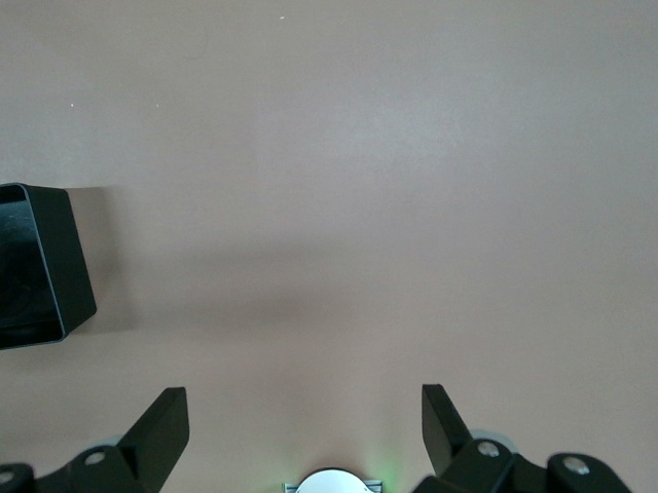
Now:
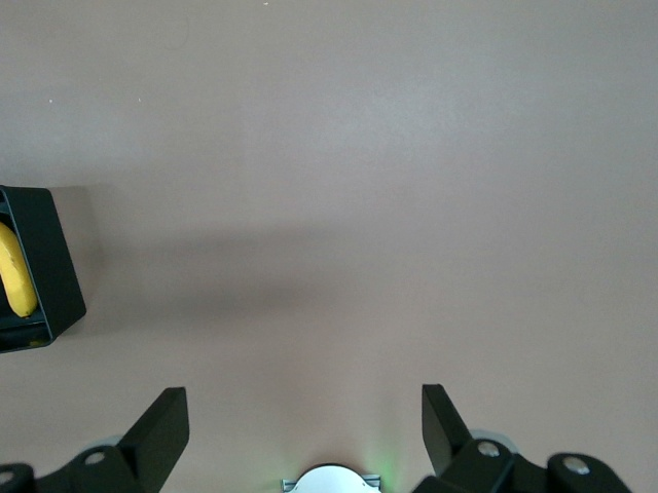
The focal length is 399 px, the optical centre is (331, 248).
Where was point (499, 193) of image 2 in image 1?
[502, 202]
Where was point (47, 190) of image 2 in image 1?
[64, 190]
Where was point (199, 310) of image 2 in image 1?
[208, 311]
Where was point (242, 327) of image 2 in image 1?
[249, 328]
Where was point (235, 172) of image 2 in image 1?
[248, 176]
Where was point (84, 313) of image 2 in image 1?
[95, 312]
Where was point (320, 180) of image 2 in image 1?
[329, 186]
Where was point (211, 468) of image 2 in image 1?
[213, 471]
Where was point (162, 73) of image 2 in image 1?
[181, 80]
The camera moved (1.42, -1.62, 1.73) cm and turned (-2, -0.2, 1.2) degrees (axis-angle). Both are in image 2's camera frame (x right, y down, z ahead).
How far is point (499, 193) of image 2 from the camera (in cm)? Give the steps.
In image 1: (502, 202)
Lens distortion: small
With the camera's turn undone = (502, 202) rotated by (2, 0.2, -1.2) degrees = (503, 184)
Disparity in y = 184 - 193 = -9 px, too small to triangulate
Depth by eye ≈ 63.4 cm
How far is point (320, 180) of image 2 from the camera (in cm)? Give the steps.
In image 1: (329, 186)
Lens distortion: small
With the camera's turn undone = (329, 186) rotated by (2, 0.2, -1.2) degrees = (329, 172)
Disparity in x = 329 - 320 = 9 px, too small to triangulate
Depth by eye ≈ 63.3 cm
